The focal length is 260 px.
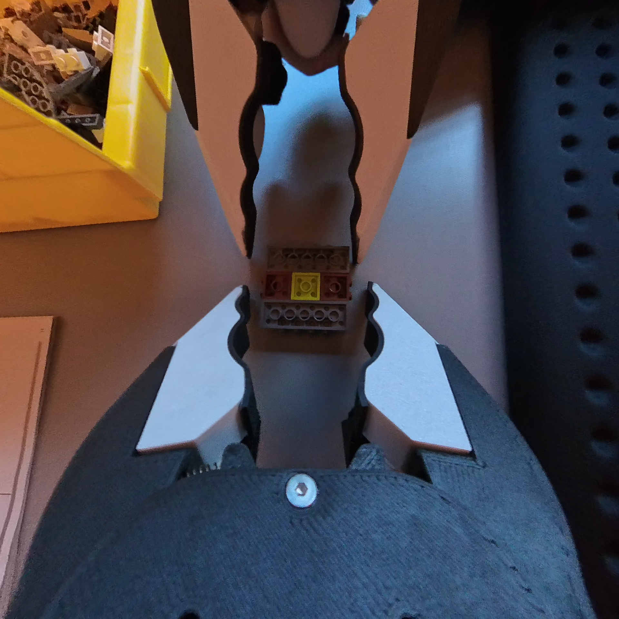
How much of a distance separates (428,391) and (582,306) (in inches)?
4.51

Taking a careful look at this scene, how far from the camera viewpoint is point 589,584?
0.105 m

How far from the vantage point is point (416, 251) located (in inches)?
6.22

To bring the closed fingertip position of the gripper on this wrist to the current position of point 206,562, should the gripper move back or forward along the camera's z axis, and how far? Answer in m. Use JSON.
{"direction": "back", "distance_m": 0.111}

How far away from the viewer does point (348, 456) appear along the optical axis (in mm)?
135

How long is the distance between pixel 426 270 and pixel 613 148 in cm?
11.9

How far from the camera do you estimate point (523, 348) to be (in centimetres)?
13.4

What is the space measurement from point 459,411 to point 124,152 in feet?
0.557

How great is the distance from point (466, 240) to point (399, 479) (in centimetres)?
15.1

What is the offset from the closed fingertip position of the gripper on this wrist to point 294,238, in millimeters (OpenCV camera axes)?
(-9, -31, 11)

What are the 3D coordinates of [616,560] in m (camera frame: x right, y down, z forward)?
(0.124, 0.101, 0.105)

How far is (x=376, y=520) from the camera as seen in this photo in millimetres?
46

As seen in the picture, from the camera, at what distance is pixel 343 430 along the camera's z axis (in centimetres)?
13.9

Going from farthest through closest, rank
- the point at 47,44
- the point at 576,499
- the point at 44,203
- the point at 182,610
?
the point at 47,44 > the point at 44,203 > the point at 576,499 > the point at 182,610

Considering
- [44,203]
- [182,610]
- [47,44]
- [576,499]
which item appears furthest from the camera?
[47,44]

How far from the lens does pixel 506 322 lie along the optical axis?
5.69 inches

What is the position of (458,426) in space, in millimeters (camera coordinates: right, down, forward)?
(37, 29, 65)

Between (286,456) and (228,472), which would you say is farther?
(286,456)

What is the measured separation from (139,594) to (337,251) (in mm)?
141

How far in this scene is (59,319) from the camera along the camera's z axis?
161 millimetres

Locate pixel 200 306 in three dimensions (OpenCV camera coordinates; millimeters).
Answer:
(-67, -2, 158)

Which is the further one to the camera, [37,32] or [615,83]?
[37,32]

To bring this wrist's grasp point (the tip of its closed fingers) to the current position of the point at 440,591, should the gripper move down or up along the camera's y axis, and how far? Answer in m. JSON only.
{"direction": "down", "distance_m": 0.056}

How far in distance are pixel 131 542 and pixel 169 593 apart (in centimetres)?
1.1

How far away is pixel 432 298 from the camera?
0.152 m

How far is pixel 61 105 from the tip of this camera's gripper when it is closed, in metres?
0.208

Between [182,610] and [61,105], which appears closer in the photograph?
[182,610]
